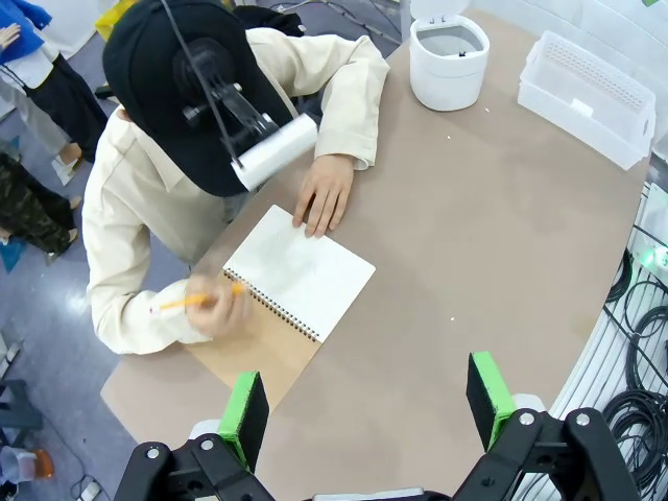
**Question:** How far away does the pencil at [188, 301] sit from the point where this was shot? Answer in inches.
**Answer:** Estimated at 19.9 inches.

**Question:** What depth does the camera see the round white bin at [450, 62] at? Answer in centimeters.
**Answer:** About 53.8 centimeters from the camera.

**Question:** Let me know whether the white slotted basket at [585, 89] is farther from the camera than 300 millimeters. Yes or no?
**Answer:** Yes.

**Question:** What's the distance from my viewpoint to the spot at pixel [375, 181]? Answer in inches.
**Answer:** That's 24.5 inches.

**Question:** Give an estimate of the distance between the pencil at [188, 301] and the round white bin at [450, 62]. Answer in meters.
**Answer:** Best guess: 0.548 meters.

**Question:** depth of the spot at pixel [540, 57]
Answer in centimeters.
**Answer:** About 64.3 centimeters.

